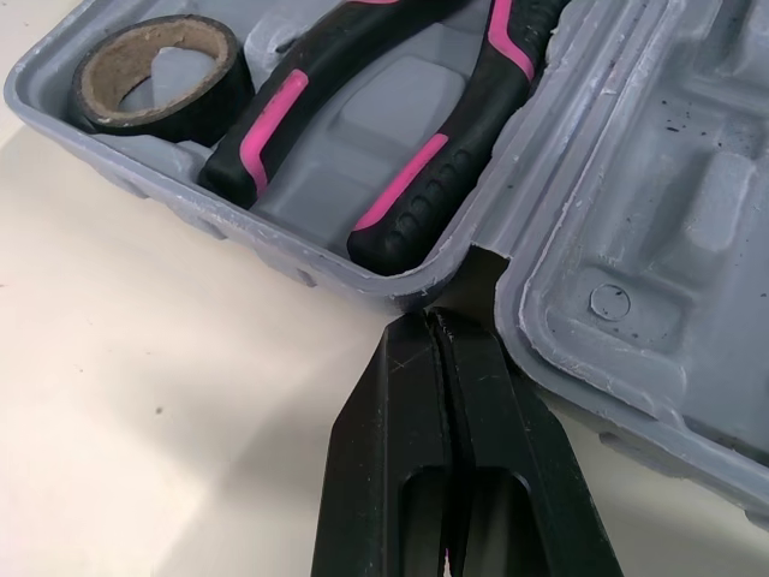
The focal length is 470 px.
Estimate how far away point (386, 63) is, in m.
0.116
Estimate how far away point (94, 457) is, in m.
0.094
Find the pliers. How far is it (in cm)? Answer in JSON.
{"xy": [393, 237], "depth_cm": 8.7}
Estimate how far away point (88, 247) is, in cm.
11.2
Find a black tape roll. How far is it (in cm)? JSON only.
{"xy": [118, 63], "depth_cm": 11.9}
